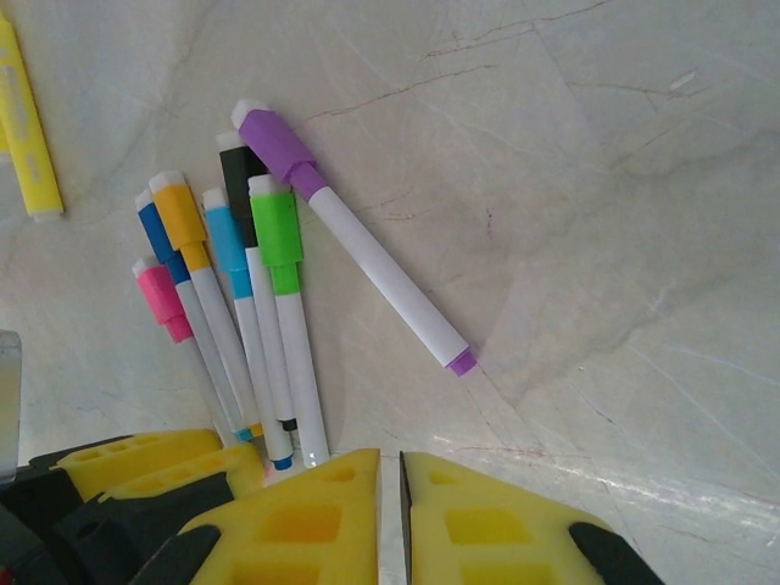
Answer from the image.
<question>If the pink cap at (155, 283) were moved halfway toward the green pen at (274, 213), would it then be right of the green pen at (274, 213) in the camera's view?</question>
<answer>no</answer>
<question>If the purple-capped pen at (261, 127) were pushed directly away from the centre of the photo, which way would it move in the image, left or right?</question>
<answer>left</answer>
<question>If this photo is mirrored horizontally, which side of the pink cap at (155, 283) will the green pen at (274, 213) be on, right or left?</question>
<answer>left</answer>
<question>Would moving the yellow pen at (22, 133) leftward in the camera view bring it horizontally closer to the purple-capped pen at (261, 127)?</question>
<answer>no</answer>
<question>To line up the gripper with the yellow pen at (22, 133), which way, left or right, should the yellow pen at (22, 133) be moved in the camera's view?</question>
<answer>right</answer>
